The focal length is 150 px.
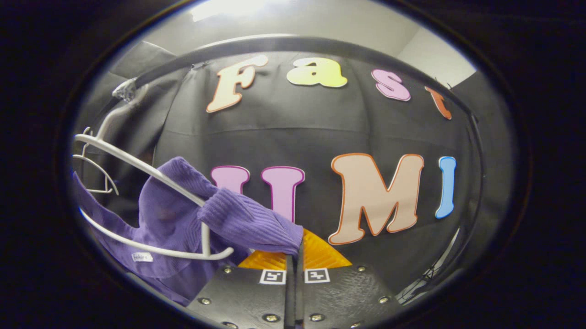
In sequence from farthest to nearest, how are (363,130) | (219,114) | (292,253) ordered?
(219,114), (363,130), (292,253)

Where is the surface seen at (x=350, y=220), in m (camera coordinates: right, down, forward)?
(0.161, 0.167, 0.369)

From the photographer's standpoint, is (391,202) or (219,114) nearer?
(391,202)

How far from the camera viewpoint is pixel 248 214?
107 mm

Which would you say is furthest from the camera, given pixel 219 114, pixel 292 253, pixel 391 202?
pixel 219 114

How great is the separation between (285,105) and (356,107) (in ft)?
0.811

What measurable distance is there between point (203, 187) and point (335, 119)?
0.424m

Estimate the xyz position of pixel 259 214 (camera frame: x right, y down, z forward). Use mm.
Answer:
(-29, 44, 115)

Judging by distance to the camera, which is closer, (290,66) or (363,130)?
(363,130)

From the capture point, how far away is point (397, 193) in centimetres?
36.3

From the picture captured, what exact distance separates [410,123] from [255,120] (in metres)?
0.594

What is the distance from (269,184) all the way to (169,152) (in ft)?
1.459

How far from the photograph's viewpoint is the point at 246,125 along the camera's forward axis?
44.0 cm

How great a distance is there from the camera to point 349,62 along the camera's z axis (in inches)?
20.05

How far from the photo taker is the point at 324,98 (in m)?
0.449

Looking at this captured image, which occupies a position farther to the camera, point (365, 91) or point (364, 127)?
point (365, 91)

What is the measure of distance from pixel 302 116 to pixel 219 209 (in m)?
0.411

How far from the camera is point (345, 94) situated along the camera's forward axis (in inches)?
17.85

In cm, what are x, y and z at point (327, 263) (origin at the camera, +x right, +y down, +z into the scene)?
(2.2, 7.1, 7.4)

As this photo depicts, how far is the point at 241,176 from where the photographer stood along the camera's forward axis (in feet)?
1.342

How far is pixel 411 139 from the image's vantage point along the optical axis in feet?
1.303

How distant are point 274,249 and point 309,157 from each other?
332 mm

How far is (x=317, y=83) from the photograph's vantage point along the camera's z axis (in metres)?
0.473
